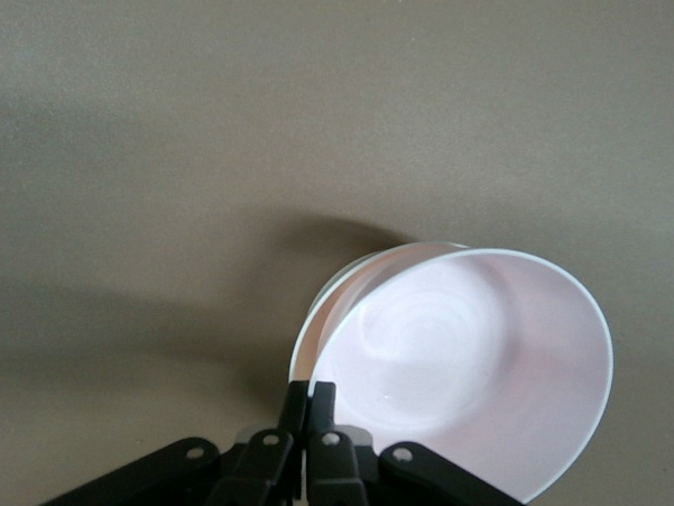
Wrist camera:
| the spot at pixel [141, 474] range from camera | 101 mm |
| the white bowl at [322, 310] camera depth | 184 mm |
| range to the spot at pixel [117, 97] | 181 mm |
